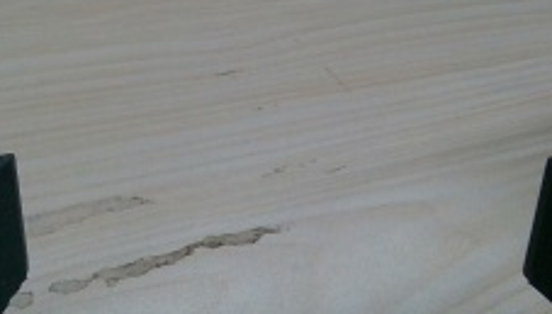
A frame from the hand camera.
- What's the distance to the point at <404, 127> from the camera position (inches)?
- approximately 8.3 inches
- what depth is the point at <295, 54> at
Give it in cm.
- approximately 24.0 centimetres
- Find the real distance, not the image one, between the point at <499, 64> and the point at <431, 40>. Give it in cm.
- approximately 3.3 centimetres
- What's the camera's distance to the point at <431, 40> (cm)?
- approximately 26.7 centimetres
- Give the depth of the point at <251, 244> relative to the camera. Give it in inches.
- approximately 6.2 inches
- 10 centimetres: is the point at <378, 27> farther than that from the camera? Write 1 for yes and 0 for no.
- 1
